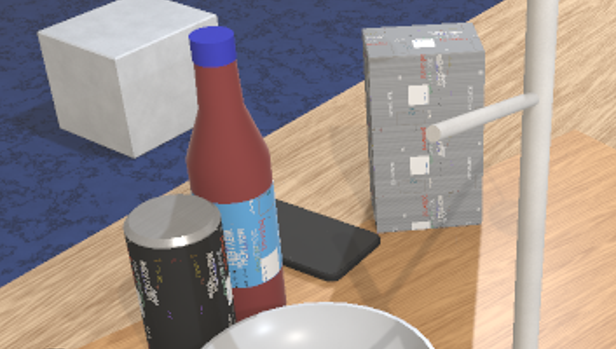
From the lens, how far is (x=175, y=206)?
30.35 inches

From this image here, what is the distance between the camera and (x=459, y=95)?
34.58 inches

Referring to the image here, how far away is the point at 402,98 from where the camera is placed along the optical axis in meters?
0.878

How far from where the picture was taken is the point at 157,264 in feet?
2.436

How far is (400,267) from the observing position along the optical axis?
896 mm

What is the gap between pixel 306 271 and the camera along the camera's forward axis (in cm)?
89.4

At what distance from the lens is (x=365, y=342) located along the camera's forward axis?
2.574ft

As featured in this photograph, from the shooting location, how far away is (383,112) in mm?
884

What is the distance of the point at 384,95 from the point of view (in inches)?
34.49
